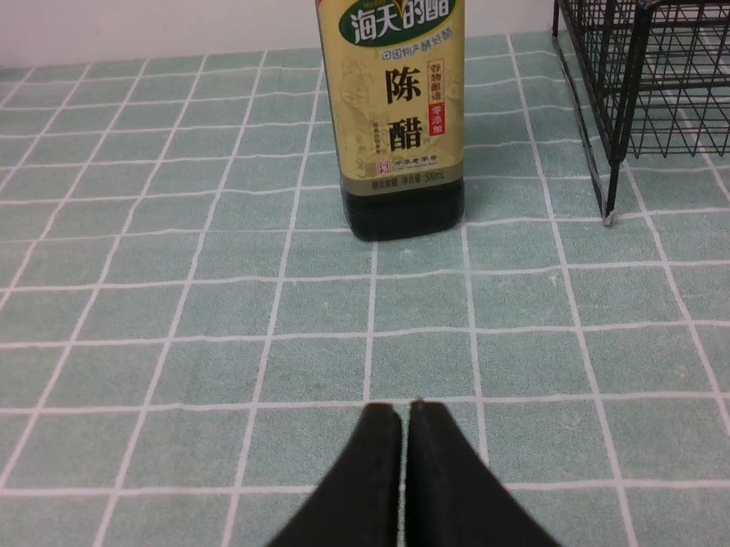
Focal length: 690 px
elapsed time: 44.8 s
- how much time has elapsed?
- 44.8 seconds have elapsed.
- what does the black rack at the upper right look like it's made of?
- it looks like it's made of metal wire.
- What's the z-distance of the seasoning bottle at (398, 129) from the camera? (Unit: mm)
- 324 mm
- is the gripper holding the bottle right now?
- no, it isn't
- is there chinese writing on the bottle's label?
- yes, there is
